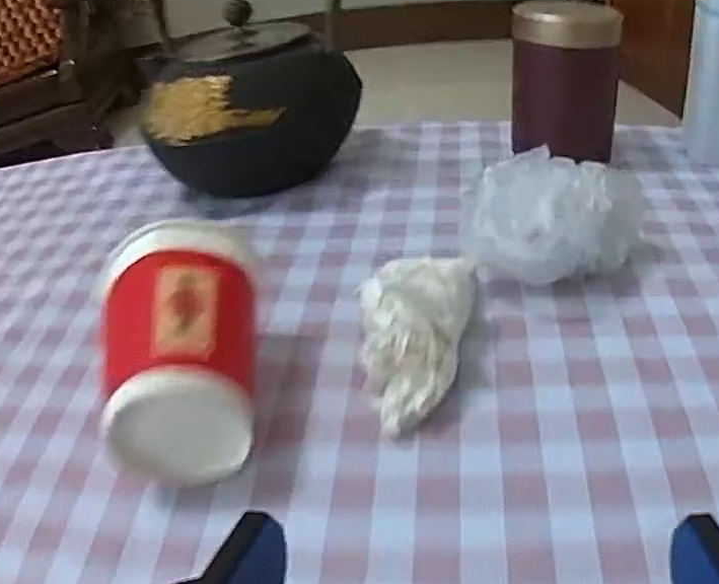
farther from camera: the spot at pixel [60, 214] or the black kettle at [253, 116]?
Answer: the spot at pixel [60, 214]
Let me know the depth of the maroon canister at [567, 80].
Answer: about 0.35 m
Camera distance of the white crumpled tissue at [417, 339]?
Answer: about 0.22 m
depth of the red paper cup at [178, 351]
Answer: about 0.19 m
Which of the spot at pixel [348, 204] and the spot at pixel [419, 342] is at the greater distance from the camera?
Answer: the spot at pixel [348, 204]
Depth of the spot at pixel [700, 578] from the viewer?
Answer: about 0.09 m
